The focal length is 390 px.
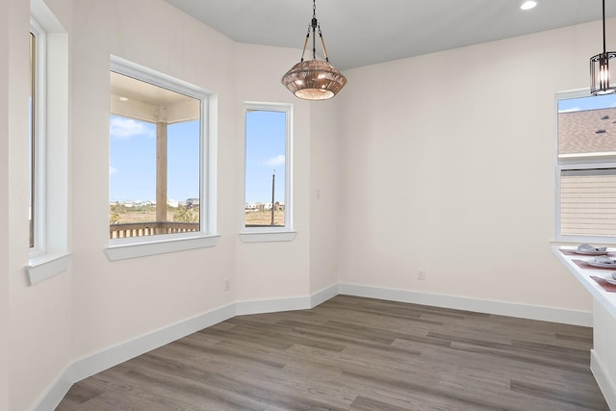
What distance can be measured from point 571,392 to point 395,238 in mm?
2425

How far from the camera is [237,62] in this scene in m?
4.01

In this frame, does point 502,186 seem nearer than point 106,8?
No

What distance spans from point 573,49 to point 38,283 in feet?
15.2

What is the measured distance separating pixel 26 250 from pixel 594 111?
4594mm

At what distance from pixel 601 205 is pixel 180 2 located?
4167 millimetres

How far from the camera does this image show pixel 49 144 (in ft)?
7.91

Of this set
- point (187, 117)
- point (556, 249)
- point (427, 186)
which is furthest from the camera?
point (427, 186)

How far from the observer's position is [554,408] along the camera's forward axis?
2209 mm

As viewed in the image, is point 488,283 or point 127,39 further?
point 488,283

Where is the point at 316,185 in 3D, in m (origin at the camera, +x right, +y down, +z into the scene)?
(0.09, -0.23, 4.45)

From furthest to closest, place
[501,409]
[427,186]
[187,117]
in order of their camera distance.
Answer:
[427,186]
[187,117]
[501,409]

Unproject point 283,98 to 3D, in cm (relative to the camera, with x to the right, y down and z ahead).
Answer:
(-26, -113, 416)

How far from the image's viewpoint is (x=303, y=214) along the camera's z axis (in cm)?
428

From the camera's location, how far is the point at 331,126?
4.75 metres

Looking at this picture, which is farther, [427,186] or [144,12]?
[427,186]

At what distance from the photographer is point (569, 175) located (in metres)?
3.79

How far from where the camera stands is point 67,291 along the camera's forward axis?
8.06 ft

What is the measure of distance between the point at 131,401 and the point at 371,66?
4.14 m

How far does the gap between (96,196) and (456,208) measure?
3.45m

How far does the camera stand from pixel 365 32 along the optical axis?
3.80 metres

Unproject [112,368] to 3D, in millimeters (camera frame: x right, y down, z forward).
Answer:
(-1380, 1146, 2758)

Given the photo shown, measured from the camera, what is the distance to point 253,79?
4062 mm
